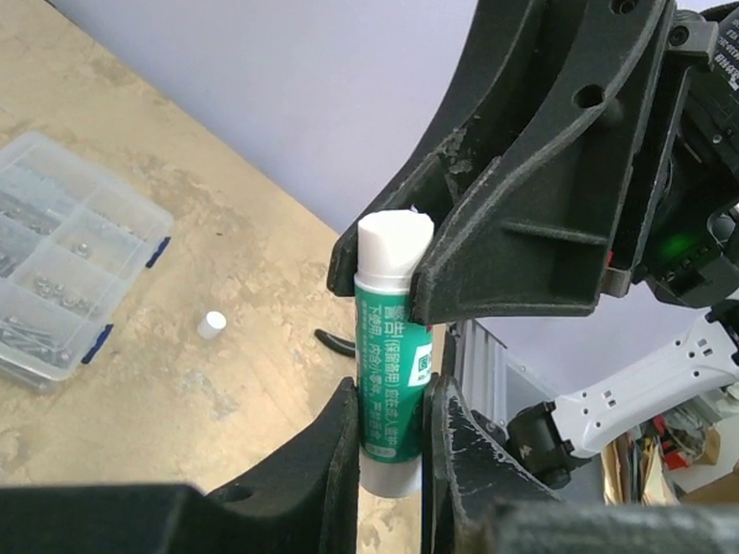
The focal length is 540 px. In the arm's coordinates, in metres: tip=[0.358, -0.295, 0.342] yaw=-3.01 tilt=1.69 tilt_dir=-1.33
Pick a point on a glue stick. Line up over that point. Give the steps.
Glue stick: at (393, 342)
Spot straight below the gripper: (404, 385)
Error right in the image ≈ -0.019 m
Error up in the image ≈ -0.013 m (as if seen from straight overhead; perspective puts the point's pixel above the landing spot)
Image right, in the arm's axes = (cos(yaw), sin(yaw)) = (cos(-3.01), sin(-3.01)) = (-0.991, -0.131)
Image up, in the arm's axes = (-sin(yaw), cos(yaw)) = (0.131, -0.991)
Move = error right × image right + error up × image up = -0.019 × (-0.991, -0.131) + (-0.013) × (0.131, -0.991) = (0.017, 0.015) m
Target = tip + move = (0.358, -0.295) + (0.017, 0.015) = (0.375, -0.280) m
Length of the move = √(0.017² + 0.015²) = 0.023 m
Lined up to begin with (within 0.02 m)? 0.023 ≥ 0.02, so no
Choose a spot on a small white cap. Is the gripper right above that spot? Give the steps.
Small white cap: at (210, 324)
Spot straight below the gripper: (404, 385)
Error right in the image ≈ -0.008 m
Error up in the image ≈ 0.274 m
Image right, in the arm's axes = (cos(yaw), sin(yaw)) = (cos(-3.01), sin(-3.01)) = (-0.991, -0.131)
Image up, in the arm's axes = (-sin(yaw), cos(yaw)) = (0.131, -0.991)
Move = error right × image right + error up × image up = -0.008 × (-0.991, -0.131) + 0.274 × (0.131, -0.991) = (0.044, -0.270) m
Target = tip + move = (0.358, -0.295) + (0.044, -0.270) = (0.402, -0.565) m
Length of the move = √(0.044² + (-0.270)²) = 0.274 m
Lined up (within 0.02 m)? 0.274 ≥ 0.02, so no
